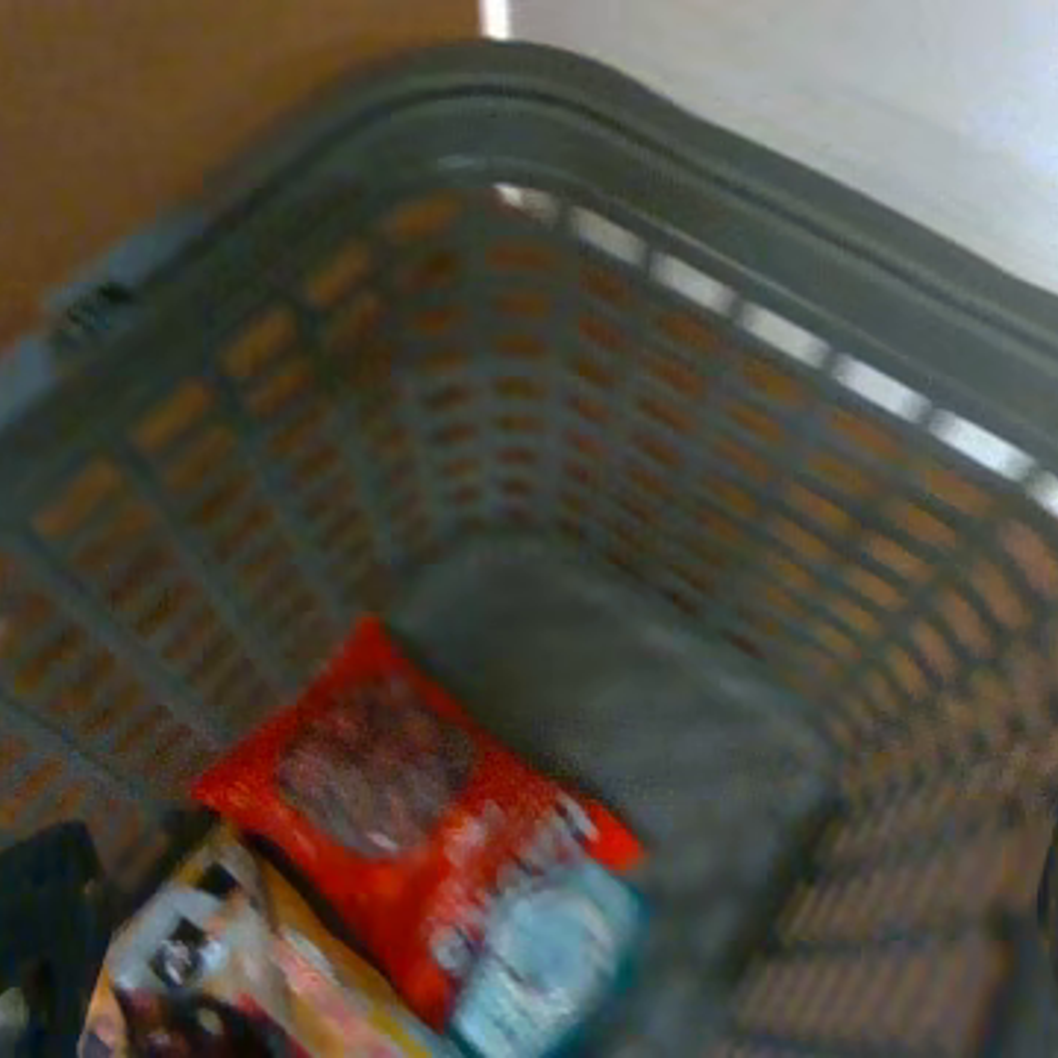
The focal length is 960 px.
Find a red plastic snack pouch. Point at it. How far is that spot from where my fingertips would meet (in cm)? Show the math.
Where the fingertips would meet: pixel (570, 869), depth ~ 9.5 cm
Red plastic snack pouch: pixel (412, 818), depth ~ 40.6 cm
Ahead = object depth - fingertip depth = 40.6 - 9.5 = 31.1 cm
Right of the fingertips ~ -7.0 cm
Down from the fingertips ~ 8.8 cm
Distance = sqrt(ahead**2 + right**2 + down**2) = sqrt(31.1**2 + (-7.0)**2 + 8.8**2) = 33.1 cm
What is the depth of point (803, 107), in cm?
48.5
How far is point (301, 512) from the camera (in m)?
0.376
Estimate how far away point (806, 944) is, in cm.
36.0
